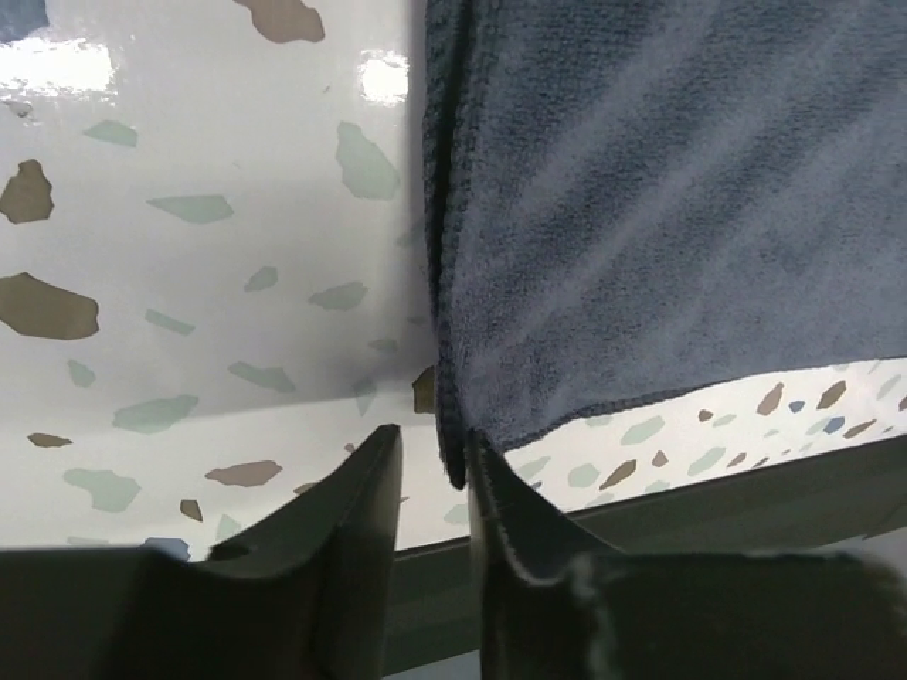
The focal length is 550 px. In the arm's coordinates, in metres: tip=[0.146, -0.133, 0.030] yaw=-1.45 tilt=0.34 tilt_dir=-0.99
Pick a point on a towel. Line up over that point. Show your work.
Towel: at (666, 180)
Spot straight below the gripper: (412, 381)
Offset right in the picture: about 0.066 m
Offset up in the picture: about 0.057 m
Picture right, in the arm's axes = (cos(yaw), sin(yaw)) = (cos(-1.45), sin(-1.45)) = (0.121, -0.993)
Picture up, in the arm's axes = (-sin(yaw), cos(yaw)) = (0.993, 0.121)
Move = offset right * picture right + offset up * picture up = 0.066 * (0.121, -0.993) + 0.057 * (0.993, 0.121) = (0.065, -0.059) m
New position = tip + move = (0.146, -0.133) + (0.065, -0.059) = (0.211, -0.192) m
Distance to move = sqrt(0.065^2 + (-0.059)^2) = 0.088 m
Lined up to begin with (within 0.02 m)? 0.088 >= 0.02, so no
